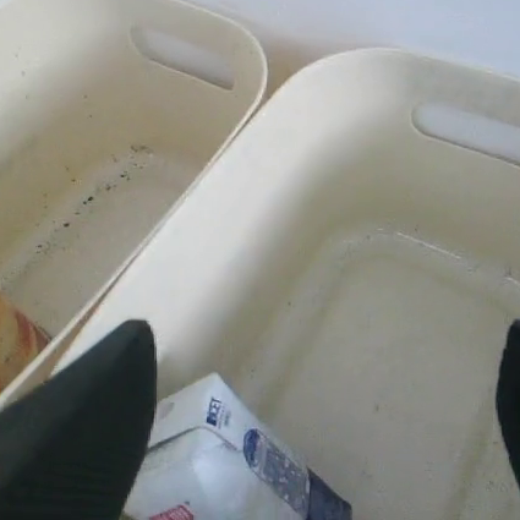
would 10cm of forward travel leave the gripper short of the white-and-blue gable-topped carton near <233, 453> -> No
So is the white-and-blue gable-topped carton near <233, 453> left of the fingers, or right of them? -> Left!
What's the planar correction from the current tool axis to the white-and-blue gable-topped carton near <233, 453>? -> Left by 3.7cm; down by 10.1cm
